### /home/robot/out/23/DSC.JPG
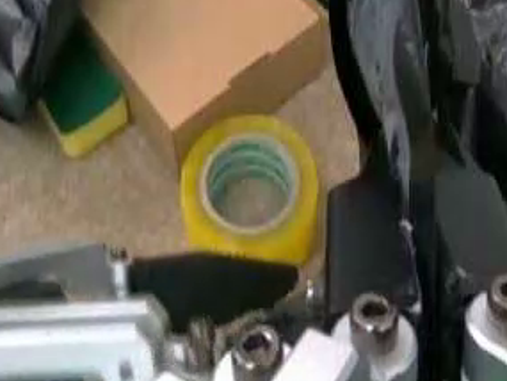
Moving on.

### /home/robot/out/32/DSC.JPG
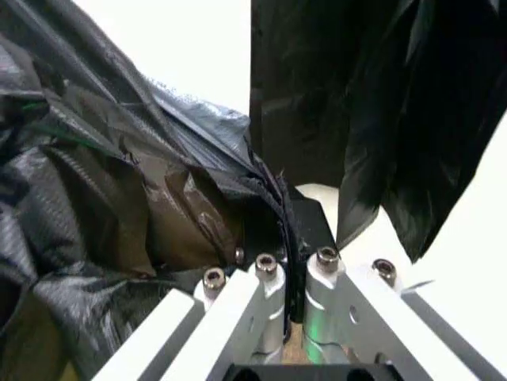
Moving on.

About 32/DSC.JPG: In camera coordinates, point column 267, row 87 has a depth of 0.329 metres.
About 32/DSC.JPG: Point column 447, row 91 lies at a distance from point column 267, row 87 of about 0.188 metres.
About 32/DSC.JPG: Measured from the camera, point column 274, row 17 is 0.280 metres away.
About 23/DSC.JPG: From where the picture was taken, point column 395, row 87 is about 0.119 metres away.
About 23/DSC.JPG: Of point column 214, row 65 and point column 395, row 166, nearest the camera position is point column 395, row 166.
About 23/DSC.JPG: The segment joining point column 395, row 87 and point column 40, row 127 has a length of 0.517 metres.
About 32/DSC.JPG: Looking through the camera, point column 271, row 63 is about 0.310 metres away.
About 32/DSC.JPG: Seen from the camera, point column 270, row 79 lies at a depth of 0.322 metres.
